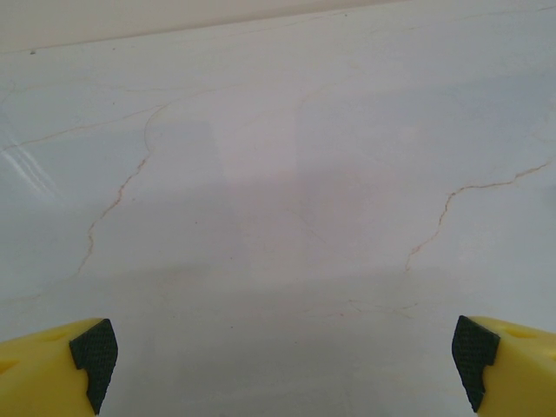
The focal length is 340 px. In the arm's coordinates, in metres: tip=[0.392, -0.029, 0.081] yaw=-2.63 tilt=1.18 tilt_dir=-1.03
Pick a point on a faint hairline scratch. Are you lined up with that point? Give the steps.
Faint hairline scratch: pixel (530, 171)
Going straight down, the gripper lands at: (294, 396)
Offset right in the picture ~ 0.151 m
Offset up in the picture ~ 0.122 m
Picture right, in the arm's axes = (cos(yaw), sin(yaw)) = (cos(-2.63), sin(-2.63)) = (-0.872, -0.490)
Picture up, in the arm's axes = (-sin(yaw), cos(yaw)) = (0.490, -0.872)
Move = offset right * picture right + offset up * picture up = 0.151 * (-0.872, -0.490) + 0.122 * (0.490, -0.872) = (-0.072, -0.180) m
Goal = tip + move = (0.392, -0.029) + (-0.072, -0.180) = (0.320, -0.209) m
Distance to move = sqrt((-0.072)**2 + (-0.180)**2) = 0.194 m
Lined up (within 0.02 m)? 0.194 >= 0.02, so no
